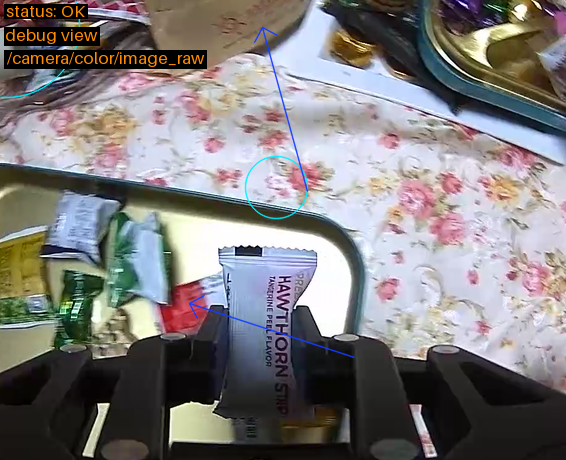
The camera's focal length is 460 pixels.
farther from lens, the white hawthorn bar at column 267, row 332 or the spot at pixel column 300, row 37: The spot at pixel column 300, row 37.
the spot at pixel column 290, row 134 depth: 0.312 metres.
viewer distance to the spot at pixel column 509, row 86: 0.267 metres.
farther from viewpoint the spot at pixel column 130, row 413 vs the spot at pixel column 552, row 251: The spot at pixel column 552, row 251.
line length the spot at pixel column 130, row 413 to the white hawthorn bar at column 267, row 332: 0.077 metres.
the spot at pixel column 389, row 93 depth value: 0.306 metres.
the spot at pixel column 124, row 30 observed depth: 0.313 metres.
